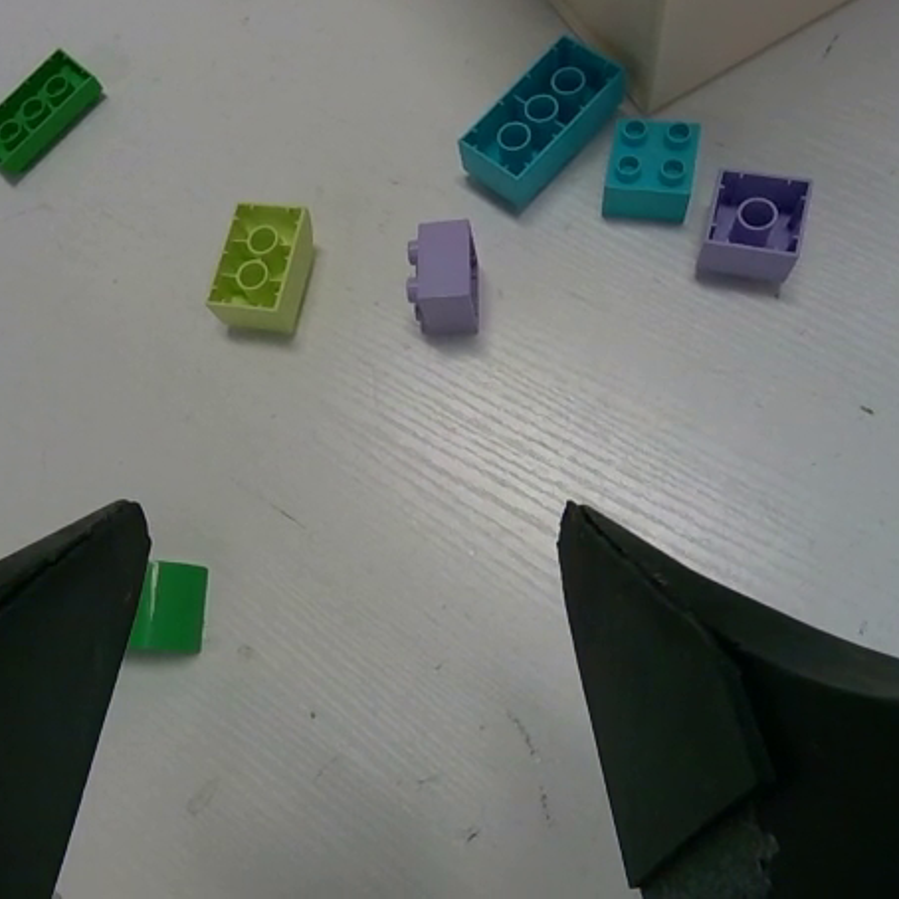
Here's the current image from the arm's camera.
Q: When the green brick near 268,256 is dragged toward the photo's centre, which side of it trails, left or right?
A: Left.
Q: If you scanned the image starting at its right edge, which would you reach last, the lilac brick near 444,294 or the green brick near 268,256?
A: The green brick.
